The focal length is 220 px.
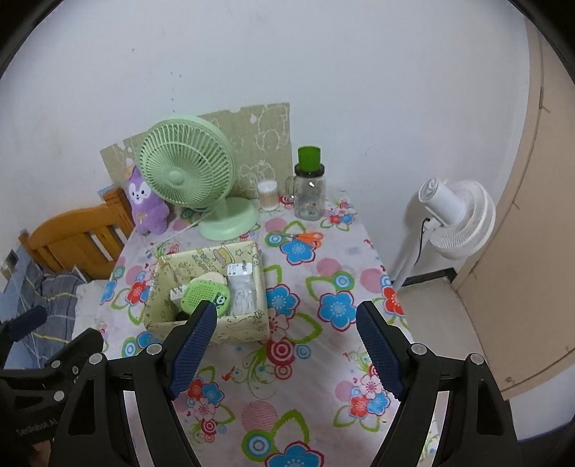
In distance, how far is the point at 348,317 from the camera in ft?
1.244

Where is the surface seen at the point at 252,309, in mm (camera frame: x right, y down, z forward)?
(-60, 114, 380)

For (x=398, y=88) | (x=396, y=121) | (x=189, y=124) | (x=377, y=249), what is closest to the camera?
(x=189, y=124)

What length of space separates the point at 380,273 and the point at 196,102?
60.6 centimetres

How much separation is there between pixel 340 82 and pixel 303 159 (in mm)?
251

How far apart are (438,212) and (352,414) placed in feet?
1.990

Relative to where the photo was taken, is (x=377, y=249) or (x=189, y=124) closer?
(x=189, y=124)

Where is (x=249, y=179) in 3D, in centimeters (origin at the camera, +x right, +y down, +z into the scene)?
(-10.8, -19.9, 63.3)

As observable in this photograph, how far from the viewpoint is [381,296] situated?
0.403 m

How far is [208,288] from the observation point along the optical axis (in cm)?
37.4

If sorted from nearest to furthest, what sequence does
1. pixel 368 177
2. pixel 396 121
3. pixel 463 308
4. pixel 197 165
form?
pixel 197 165, pixel 396 121, pixel 368 177, pixel 463 308

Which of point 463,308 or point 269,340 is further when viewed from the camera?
point 463,308

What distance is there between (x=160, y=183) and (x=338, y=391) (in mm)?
496

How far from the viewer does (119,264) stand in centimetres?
50.9

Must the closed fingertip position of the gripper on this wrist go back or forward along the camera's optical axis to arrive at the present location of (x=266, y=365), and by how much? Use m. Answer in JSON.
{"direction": "forward", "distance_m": 0.198}

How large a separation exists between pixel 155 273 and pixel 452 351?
139.0cm

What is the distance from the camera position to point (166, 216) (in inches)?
22.84

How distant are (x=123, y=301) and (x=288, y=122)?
0.622 meters

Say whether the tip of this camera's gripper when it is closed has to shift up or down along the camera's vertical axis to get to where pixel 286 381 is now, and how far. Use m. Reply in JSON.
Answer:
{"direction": "down", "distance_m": 0.181}

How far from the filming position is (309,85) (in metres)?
0.450

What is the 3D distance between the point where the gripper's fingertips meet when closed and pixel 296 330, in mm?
267

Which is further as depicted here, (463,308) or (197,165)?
(463,308)

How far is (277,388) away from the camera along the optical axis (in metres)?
0.299

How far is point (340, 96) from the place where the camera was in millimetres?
473

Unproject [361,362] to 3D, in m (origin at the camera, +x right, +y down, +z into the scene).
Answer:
(0.126, 0.194, 0.317)

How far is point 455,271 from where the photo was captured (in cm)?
114.2

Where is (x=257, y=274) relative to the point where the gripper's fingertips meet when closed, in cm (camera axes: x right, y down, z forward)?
(-4.7, 0.8, 21.6)
